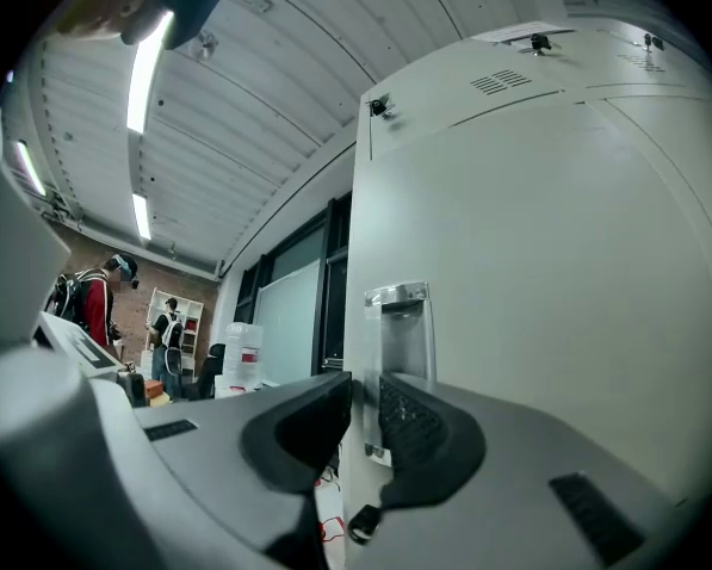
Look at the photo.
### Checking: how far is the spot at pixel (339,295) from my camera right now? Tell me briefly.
It's 4.5 feet away.

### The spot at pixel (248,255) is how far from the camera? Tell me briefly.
Depth: 9.4 feet.

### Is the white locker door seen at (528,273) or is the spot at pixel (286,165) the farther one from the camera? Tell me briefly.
The spot at pixel (286,165) is further away.

